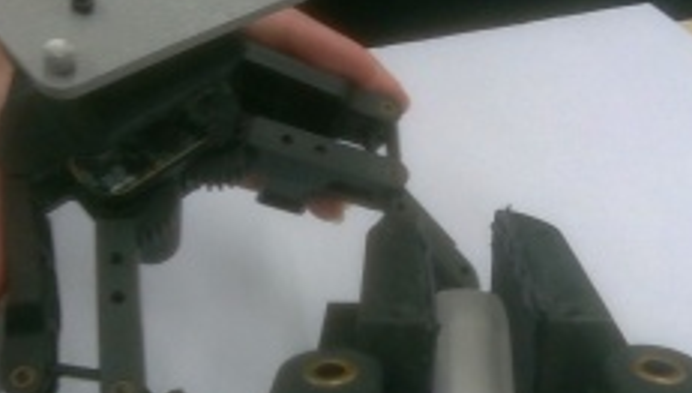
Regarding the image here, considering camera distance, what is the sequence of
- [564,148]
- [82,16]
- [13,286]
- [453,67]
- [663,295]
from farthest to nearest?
[453,67] → [564,148] → [663,295] → [13,286] → [82,16]

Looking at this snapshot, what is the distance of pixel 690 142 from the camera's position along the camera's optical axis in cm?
40.5

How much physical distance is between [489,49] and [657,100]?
0.437 feet

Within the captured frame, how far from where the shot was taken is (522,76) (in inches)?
18.81

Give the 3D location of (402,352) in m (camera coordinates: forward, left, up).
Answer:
(0.075, -0.007, -0.018)

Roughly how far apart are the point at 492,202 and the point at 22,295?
268mm

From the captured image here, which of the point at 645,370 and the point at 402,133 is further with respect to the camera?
the point at 402,133

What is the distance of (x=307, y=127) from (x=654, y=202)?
0.246 m

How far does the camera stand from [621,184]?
378 mm

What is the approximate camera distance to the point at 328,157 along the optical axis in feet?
0.642

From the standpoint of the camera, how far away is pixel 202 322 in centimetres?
32.5

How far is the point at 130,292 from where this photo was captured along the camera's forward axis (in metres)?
0.169

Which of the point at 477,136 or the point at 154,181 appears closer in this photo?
the point at 154,181

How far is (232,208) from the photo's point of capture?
38.9 cm

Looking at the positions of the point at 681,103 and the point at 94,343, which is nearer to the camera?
the point at 94,343

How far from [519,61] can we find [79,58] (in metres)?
0.406

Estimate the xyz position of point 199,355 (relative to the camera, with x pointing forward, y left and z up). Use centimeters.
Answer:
(30.9, 6.8, -7.5)

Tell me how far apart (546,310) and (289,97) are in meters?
0.143

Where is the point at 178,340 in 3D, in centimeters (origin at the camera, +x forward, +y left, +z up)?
(31.8, 8.0, -6.9)

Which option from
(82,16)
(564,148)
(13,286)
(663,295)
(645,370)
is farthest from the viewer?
(564,148)

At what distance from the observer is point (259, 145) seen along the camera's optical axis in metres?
0.190

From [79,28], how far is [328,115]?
0.084m

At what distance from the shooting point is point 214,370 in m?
0.302
